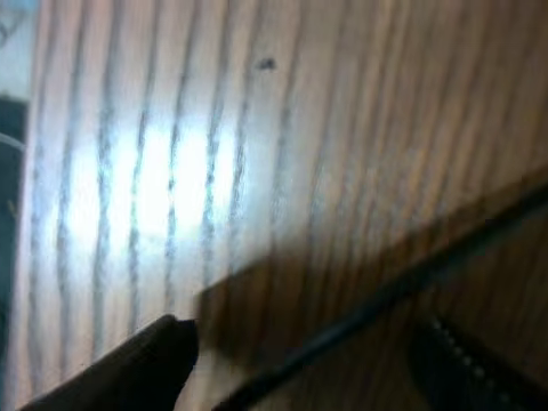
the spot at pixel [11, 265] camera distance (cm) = 11.1
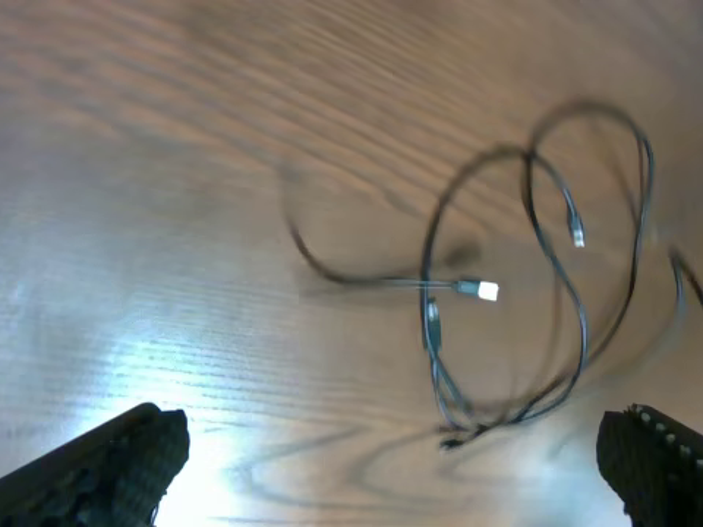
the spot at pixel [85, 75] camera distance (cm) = 26.9
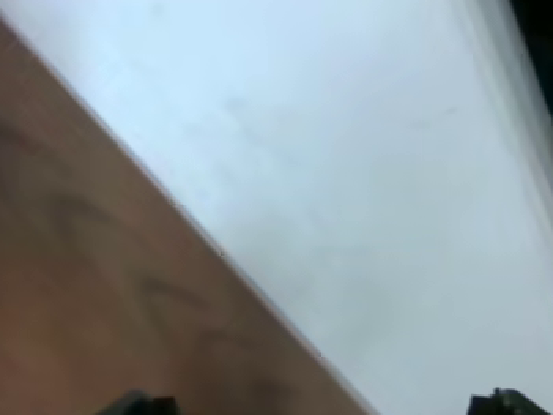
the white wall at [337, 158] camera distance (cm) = 48.7
